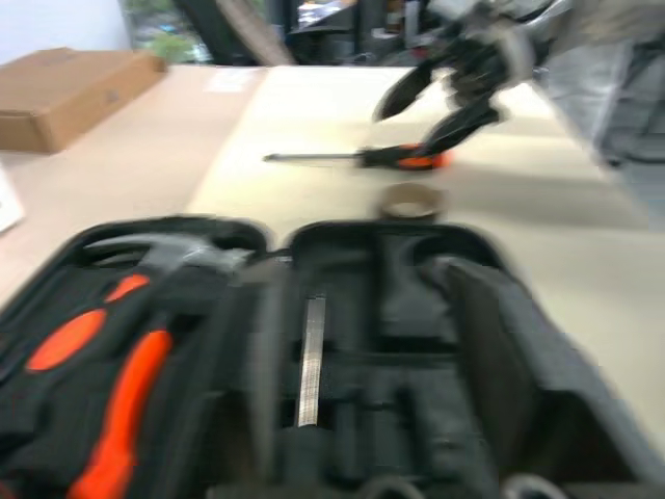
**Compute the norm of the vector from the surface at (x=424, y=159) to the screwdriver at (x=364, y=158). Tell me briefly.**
Around 5.7 cm, point to point.

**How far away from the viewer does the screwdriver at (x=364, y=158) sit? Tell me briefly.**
39.6 cm, roughly.

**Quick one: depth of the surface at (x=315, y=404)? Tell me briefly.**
About 18.5 cm from the camera.

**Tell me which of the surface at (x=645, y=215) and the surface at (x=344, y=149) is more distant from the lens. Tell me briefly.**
the surface at (x=344, y=149)

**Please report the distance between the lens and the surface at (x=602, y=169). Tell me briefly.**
The depth is 39.7 cm.

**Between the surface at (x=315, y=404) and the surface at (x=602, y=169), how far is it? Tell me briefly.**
Roughly 37.5 cm.

